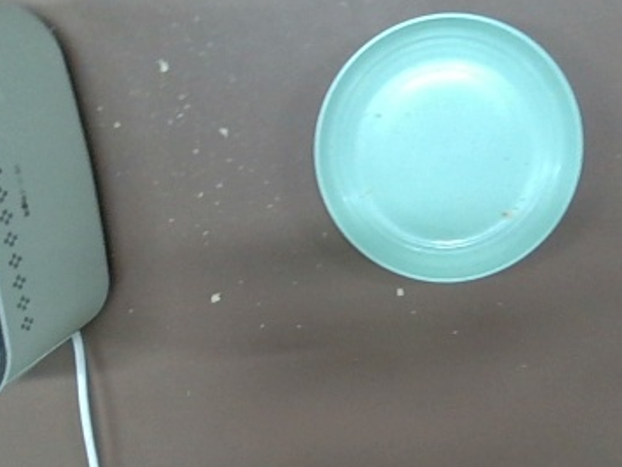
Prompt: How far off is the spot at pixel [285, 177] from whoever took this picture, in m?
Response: 0.540

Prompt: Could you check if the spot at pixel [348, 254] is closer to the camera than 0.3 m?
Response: No.

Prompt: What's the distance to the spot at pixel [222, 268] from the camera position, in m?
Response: 0.561

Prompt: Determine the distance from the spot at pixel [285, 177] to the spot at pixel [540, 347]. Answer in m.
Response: 0.253

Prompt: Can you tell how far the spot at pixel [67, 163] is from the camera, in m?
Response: 0.502

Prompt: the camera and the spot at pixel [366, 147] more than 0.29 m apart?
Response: Yes.

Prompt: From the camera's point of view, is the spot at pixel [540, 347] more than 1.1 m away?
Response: No.

